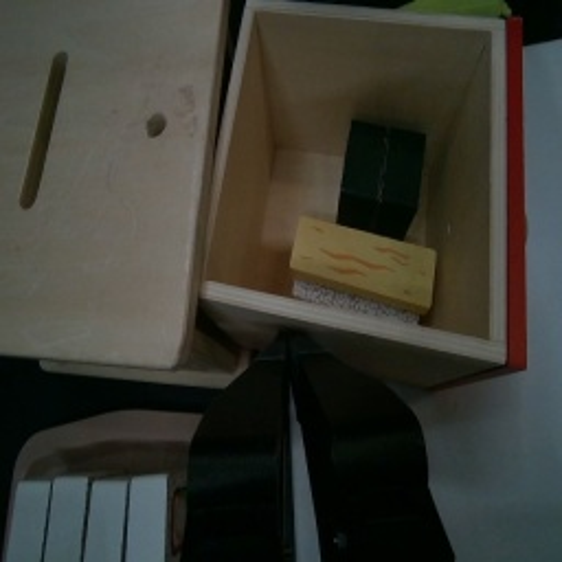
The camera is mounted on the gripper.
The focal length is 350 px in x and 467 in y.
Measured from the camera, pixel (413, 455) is 0.072 meters away.
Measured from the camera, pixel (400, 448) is 0.072 meters away.
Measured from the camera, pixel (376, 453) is 0.071 meters away.
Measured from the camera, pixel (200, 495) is 0.070 meters away.
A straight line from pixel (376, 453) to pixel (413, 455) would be 0.008 meters long.
